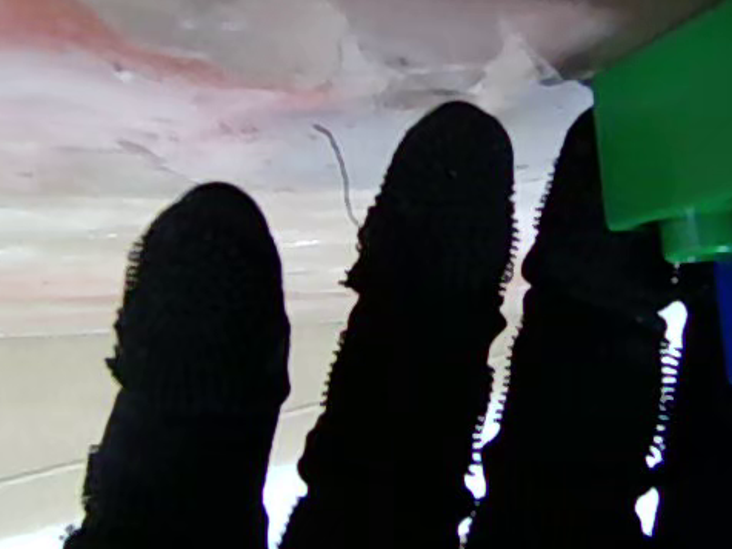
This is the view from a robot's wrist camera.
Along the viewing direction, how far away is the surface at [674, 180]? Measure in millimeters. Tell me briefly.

The camera is 83 mm from the surface at [674, 180].

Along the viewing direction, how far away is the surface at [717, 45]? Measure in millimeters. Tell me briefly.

The camera is 76 mm from the surface at [717, 45].

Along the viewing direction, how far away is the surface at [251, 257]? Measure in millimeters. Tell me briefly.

The camera is 108 mm from the surface at [251, 257].

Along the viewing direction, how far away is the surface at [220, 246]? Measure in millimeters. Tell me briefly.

The camera is 107 mm from the surface at [220, 246].

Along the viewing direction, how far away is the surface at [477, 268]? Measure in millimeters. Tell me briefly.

The camera is 97 mm from the surface at [477, 268].

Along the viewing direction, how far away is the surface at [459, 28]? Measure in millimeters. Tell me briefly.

The camera is 84 mm from the surface at [459, 28].

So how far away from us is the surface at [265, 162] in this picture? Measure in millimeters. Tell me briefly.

It's roughly 131 mm from the lens.

